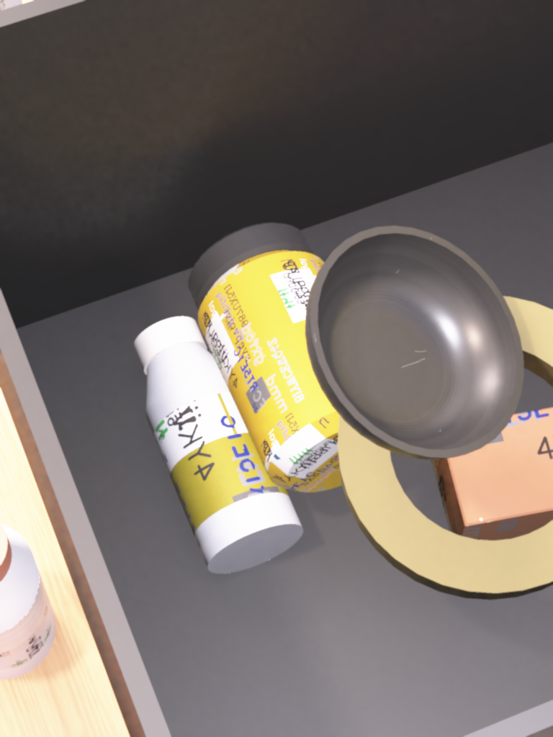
[request] Looking at the bottle at [211, 452], how wide is it? Use mm. Reply in plain English.
[reply] Width-wise, the bottle at [211, 452] comes in at 38 mm.
[request] How long is the bottle at [211, 452], measured along its longest visible side? Use mm. Reply in plain English.
[reply] In the real world, the longest dimension of the bottle at [211, 452] is about 114 mm.
[request] what's the real distance the bowl at [413, 344] to the bottle at [211, 452]
Use mm. Reply in plain English.
[reply] Straight-line distance, the bowl at [413, 344] to the bottle at [211, 452]: 114 mm.
